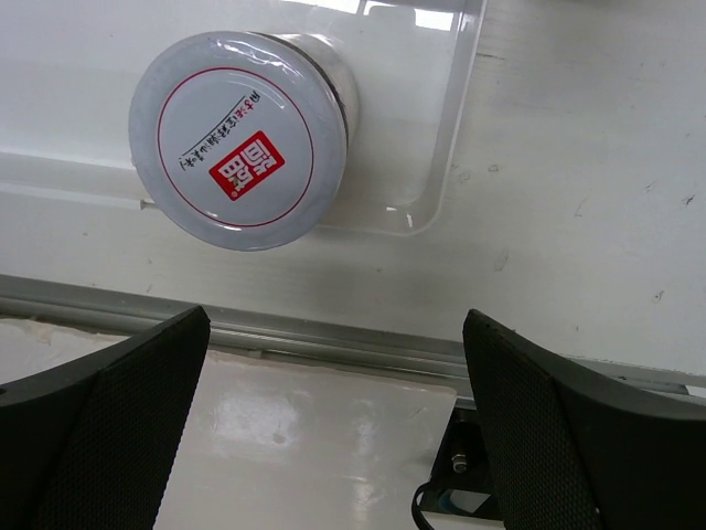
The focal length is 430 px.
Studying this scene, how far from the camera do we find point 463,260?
9.43 inches

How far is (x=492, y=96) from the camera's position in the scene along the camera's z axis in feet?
0.66

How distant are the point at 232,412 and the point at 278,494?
89mm

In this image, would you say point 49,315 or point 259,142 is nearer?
point 259,142

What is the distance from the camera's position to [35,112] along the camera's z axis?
21.2cm

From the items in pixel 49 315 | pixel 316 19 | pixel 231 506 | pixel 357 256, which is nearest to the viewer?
pixel 316 19

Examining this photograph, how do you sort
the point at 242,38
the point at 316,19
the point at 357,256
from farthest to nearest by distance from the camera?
the point at 357,256 → the point at 316,19 → the point at 242,38

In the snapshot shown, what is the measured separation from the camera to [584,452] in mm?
72

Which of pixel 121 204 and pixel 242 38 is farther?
pixel 121 204

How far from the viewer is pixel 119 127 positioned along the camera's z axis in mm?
214

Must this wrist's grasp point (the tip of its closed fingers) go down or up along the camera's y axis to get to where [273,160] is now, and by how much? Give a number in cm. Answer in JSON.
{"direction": "up", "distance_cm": 4.8}

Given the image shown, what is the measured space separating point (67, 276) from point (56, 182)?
8.5cm

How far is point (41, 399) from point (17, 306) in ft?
0.87

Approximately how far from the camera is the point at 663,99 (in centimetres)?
19.5

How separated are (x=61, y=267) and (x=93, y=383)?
0.22 m

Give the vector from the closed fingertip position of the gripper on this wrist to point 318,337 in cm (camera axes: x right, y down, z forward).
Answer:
(-1.6, 2.5, 12.6)

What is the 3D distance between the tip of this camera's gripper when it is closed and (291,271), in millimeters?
106

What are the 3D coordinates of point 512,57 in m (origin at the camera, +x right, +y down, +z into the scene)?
(0.071, -0.096, 0.192)

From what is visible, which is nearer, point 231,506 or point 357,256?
point 357,256

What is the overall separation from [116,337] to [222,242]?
192 millimetres

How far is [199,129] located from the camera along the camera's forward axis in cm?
11.8

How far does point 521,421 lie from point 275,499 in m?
0.30

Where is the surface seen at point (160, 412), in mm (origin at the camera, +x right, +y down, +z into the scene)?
(-51, 37, 114)

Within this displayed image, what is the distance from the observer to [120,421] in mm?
95

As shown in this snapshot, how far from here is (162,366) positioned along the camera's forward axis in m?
0.12

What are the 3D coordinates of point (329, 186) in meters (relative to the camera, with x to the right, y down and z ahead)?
(-0.007, -0.024, 0.124)

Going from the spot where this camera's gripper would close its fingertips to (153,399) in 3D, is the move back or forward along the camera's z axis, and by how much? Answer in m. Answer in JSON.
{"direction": "back", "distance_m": 0.039}
